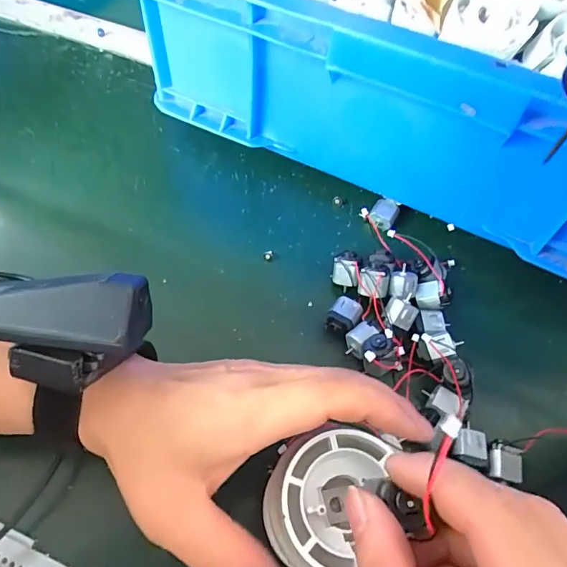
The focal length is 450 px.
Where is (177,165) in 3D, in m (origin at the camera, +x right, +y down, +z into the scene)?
(-0.088, -0.098, 0.367)

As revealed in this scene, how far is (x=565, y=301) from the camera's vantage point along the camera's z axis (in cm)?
33.1

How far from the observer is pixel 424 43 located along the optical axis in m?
0.226

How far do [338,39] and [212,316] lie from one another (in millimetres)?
190

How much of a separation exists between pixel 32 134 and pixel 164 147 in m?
0.116

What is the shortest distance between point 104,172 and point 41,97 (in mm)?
110

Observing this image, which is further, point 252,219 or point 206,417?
point 252,219

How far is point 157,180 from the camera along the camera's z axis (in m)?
0.355

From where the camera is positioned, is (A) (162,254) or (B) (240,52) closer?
(B) (240,52)

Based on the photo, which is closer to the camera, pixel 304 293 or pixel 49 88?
pixel 304 293

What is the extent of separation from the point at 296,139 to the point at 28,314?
0.230 m

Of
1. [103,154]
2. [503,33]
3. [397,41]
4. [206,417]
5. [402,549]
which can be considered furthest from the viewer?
[103,154]

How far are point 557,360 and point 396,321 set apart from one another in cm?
12.2

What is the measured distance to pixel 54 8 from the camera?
45.0cm

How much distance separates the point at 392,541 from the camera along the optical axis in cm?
13.9

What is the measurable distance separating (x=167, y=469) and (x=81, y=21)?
0.449 metres

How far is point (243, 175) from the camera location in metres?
0.362

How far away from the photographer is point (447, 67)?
224 mm

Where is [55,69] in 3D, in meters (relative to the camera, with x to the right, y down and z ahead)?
(-0.209, -0.195, 0.400)

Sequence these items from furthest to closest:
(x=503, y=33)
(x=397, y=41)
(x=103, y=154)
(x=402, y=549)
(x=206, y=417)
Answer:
1. (x=103, y=154)
2. (x=503, y=33)
3. (x=397, y=41)
4. (x=206, y=417)
5. (x=402, y=549)

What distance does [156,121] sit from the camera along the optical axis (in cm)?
38.4

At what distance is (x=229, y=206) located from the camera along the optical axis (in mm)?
349

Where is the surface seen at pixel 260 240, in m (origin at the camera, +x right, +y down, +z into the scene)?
(-0.018, -0.033, 0.341)
